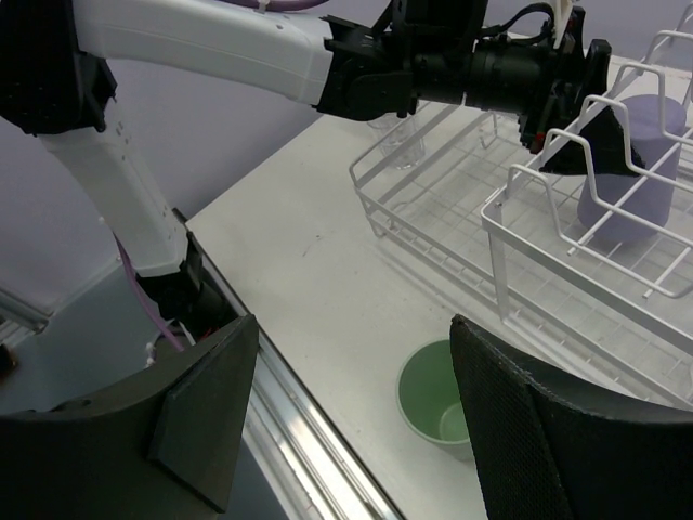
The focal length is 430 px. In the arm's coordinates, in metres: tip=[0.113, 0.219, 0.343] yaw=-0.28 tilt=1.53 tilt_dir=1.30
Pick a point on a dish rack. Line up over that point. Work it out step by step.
Dish rack: at (636, 320)
Spot straight below the gripper: (465, 488)
Offset right in the image ≈ 0.134 m
Offset up in the image ≈ 0.052 m
Image right, in the arm's axes = (cos(yaw), sin(yaw)) = (cos(-0.28), sin(-0.28)) = (0.961, -0.276)
Image up, in the arm's axes = (-sin(yaw), cos(yaw)) = (0.276, 0.961)
Move = offset right × image right + offset up × image up = 0.134 × (0.961, -0.276) + 0.052 × (0.276, 0.961) = (0.143, 0.013) m
Target = tip + move = (0.113, 0.219) + (0.143, 0.013) = (0.256, 0.232) m
Length of the move = √(0.143² + 0.013²) = 0.144 m
Lined up before moving (within 0.02 m)? 0.144 ≥ 0.02, so no
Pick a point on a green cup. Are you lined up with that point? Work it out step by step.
Green cup: at (429, 403)
Spot straight below the gripper: (465, 488)
Offset right in the image ≈ -0.015 m
Offset up in the image ≈ 0.059 m
Image right, in the arm's axes = (cos(yaw), sin(yaw)) = (cos(-0.28), sin(-0.28)) = (0.961, -0.276)
Image up, in the arm's axes = (-sin(yaw), cos(yaw)) = (0.276, 0.961)
Move = offset right × image right + offset up × image up = -0.015 × (0.961, -0.276) + 0.059 × (0.276, 0.961) = (0.002, 0.061) m
Target = tip + move = (0.113, 0.219) + (0.002, 0.061) = (0.115, 0.280) m
Length of the move = √(0.002² + 0.061²) = 0.061 m
Lined up (within 0.02 m)? 0.061 ≥ 0.02, so no
